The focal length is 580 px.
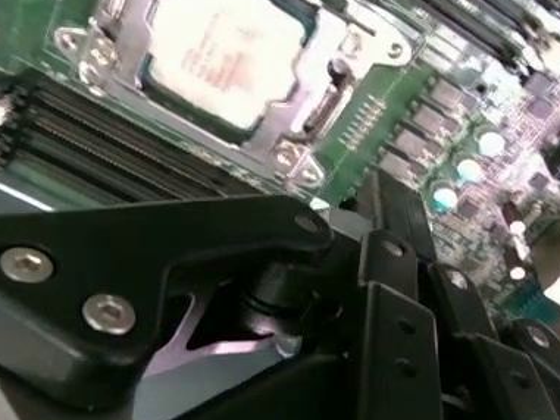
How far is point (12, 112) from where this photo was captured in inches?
8.34

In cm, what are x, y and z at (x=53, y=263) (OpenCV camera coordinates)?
(-3.0, 0.7, 8.0)

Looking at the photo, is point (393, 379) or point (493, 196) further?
point (493, 196)

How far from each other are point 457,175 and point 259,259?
0.130 metres

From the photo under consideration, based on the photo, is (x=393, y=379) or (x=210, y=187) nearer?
(x=393, y=379)

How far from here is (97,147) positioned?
22.7cm

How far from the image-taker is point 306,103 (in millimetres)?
202

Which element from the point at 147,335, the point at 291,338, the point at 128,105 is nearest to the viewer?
the point at 147,335

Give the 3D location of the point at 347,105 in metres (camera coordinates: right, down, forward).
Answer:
(0.024, -0.037, 0.206)

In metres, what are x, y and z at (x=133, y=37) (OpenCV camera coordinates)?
(-0.047, -0.056, 0.197)

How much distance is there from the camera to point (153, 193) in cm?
23.5

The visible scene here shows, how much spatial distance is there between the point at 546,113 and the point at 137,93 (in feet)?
0.467

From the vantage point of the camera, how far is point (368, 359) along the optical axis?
0.265ft

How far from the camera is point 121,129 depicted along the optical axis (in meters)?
0.222

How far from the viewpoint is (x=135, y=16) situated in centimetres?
19.4

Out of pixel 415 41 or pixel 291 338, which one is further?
pixel 415 41

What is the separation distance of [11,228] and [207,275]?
0.099ft

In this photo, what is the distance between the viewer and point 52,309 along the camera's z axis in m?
0.073

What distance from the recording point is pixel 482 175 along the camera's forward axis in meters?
0.212

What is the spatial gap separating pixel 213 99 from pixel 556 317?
0.159m

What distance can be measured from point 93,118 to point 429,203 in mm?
128

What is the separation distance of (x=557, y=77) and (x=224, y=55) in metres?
0.106

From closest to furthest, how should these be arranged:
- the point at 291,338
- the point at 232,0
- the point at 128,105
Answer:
1. the point at 291,338
2. the point at 232,0
3. the point at 128,105
